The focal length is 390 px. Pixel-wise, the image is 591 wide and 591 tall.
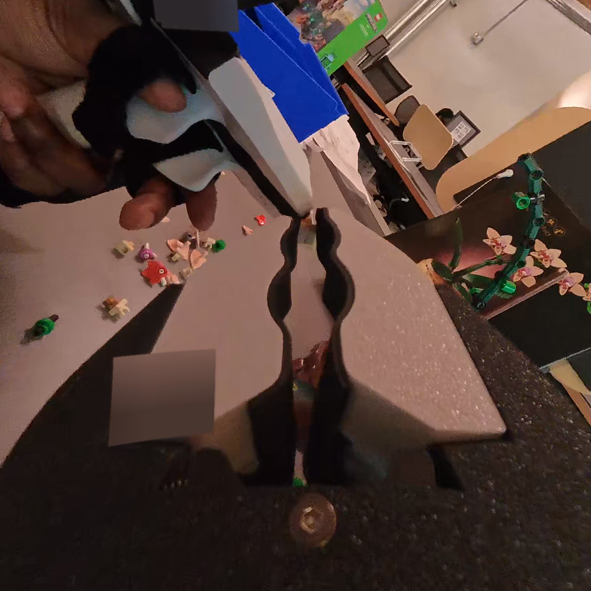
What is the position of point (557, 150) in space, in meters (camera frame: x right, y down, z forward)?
(0.350, -0.196, 0.487)

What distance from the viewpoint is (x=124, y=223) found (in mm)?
173

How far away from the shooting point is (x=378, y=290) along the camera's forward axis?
0.301ft

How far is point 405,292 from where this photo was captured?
9.1cm

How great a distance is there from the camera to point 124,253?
0.254 meters

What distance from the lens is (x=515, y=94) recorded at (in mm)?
4433

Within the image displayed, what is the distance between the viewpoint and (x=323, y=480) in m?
0.281

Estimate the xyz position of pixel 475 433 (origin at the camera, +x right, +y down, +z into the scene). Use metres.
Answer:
(0.029, 0.022, 0.065)

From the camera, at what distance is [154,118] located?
14.5 centimetres

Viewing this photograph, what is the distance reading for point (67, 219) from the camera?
0.237 m

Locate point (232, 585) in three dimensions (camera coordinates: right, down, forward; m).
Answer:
(-0.007, 0.032, 0.049)

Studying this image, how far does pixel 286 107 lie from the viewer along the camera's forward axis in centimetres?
59.1
